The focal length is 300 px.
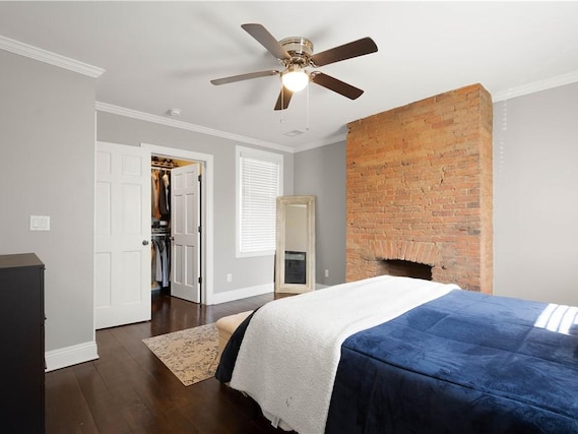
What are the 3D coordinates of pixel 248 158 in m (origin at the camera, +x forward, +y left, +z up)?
(4.80, 0.63, 0.93)

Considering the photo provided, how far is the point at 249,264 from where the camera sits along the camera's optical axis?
4.82 meters

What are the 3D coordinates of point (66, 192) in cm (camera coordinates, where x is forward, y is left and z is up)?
(254, 182, 20)

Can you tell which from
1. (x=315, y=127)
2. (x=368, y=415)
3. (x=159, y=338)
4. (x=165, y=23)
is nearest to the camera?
(x=368, y=415)

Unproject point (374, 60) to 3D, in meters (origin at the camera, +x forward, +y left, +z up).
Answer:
(2.48, -0.70, 1.28)

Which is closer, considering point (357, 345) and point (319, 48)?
point (357, 345)

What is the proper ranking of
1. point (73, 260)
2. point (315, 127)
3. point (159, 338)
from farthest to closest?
1. point (315, 127)
2. point (159, 338)
3. point (73, 260)

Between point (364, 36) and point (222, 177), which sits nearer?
point (364, 36)

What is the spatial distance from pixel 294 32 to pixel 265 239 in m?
3.42

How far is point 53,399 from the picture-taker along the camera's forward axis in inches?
80.7

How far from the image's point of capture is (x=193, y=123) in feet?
13.4

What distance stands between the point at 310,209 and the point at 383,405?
3.98 m

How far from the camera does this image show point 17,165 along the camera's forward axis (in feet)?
7.66

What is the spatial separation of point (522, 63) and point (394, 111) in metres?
1.25

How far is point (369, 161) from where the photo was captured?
12.5 ft

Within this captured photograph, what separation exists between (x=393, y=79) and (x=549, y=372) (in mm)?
2568

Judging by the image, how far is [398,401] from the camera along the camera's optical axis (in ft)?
3.42

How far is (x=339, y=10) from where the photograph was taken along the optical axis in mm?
1886

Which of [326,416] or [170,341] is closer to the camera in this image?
[326,416]

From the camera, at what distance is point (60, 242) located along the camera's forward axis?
2504mm

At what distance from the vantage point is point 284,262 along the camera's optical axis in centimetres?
503

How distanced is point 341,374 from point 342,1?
2022 millimetres

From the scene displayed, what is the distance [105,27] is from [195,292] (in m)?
3.30
